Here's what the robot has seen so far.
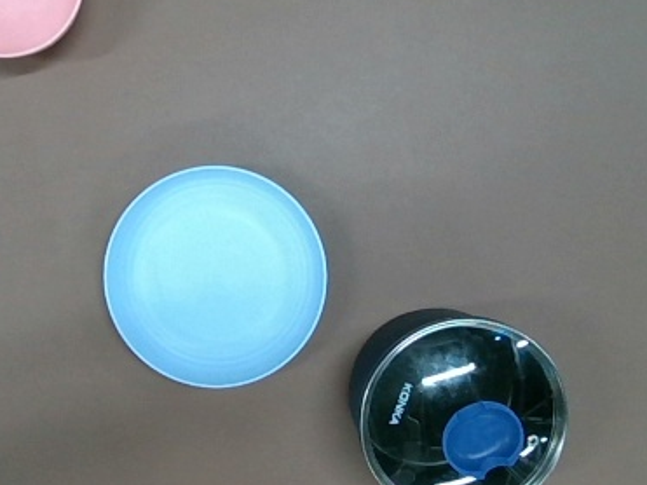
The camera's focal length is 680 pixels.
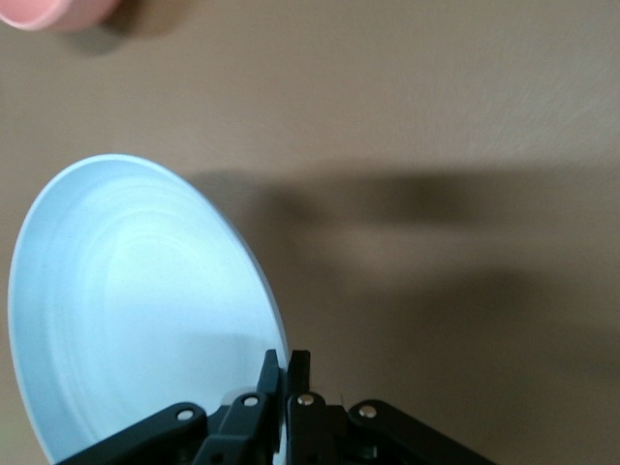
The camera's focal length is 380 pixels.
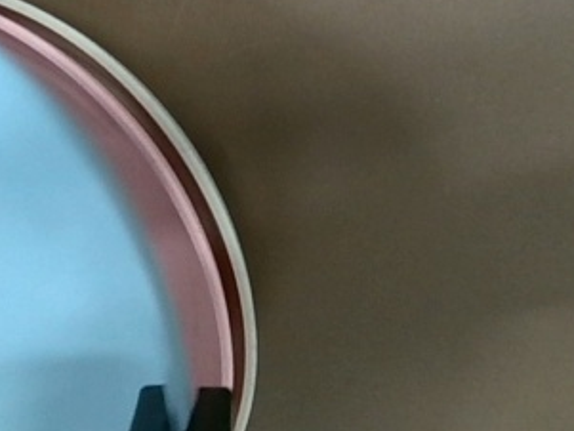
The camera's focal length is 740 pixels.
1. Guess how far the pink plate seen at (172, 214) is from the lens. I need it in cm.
I'd say 17.9 cm.
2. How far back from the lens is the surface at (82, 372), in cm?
The camera is 19.7 cm from the surface at (82, 372).
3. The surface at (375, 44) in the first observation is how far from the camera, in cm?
Somewhere near 62.8 cm.
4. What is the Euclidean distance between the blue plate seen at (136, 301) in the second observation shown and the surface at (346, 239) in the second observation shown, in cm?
Around 13.1 cm.
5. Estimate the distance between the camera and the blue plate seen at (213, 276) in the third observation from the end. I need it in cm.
The depth is 61.7 cm.
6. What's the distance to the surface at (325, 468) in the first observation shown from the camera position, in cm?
64.1 cm.
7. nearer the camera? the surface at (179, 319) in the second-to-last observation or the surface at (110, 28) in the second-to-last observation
It looks like the surface at (179, 319) in the second-to-last observation is nearer.
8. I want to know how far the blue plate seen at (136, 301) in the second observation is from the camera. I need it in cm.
About 21.5 cm from the camera.
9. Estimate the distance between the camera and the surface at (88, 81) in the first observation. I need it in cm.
Maybe 59.8 cm.
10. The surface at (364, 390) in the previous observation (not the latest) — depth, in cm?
I'd say 25.0 cm.
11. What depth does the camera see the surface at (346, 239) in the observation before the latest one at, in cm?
It's roughly 24.0 cm from the lens.
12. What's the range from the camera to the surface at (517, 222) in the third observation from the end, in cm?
Around 65.2 cm.
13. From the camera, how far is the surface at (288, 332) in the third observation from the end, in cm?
62.1 cm or so.
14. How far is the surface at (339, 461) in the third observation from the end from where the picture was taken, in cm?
I'd say 64.3 cm.
